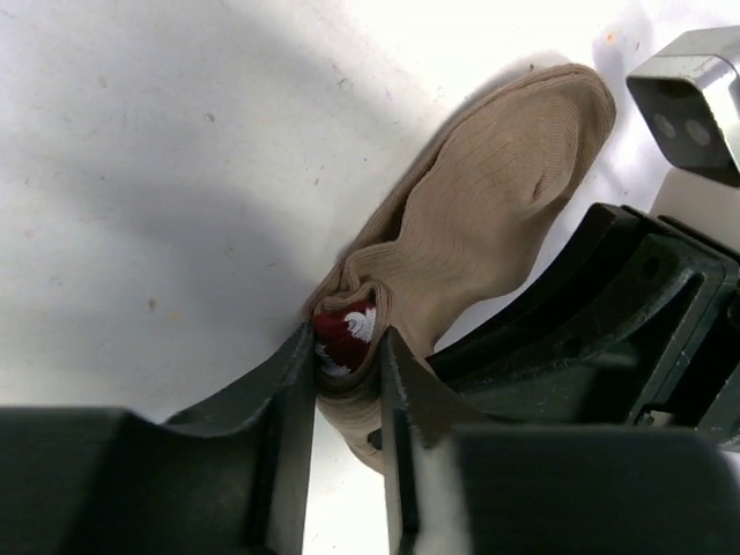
Query: Need to know: does aligning with the sock at column 497, row 197 require a leftward move of the jaws?
Result: No
Query: What is the forward (approach-axis) distance from the jaw tips to the sock at column 497, row 197?
Result: Around 1.9 in
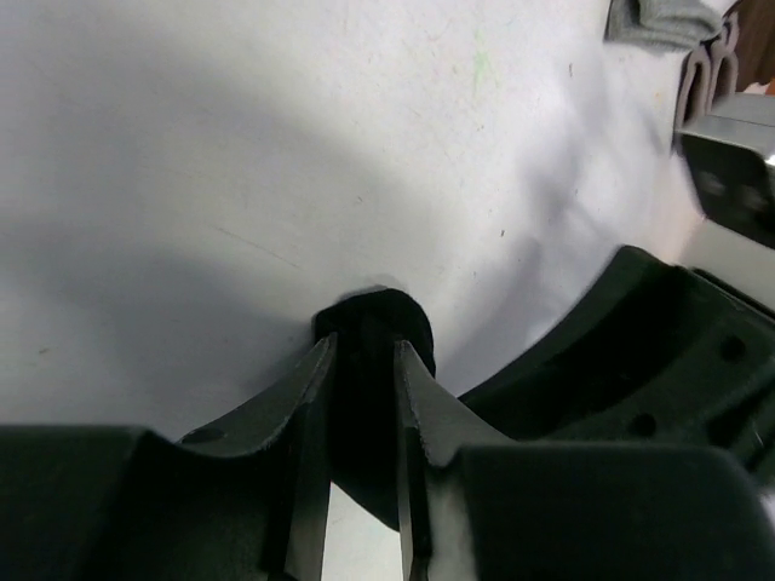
Query: What is the forward (approach-axis) distance from the jaw tips to the black sock at column 369, row 321?
Result: Around 0.6 in
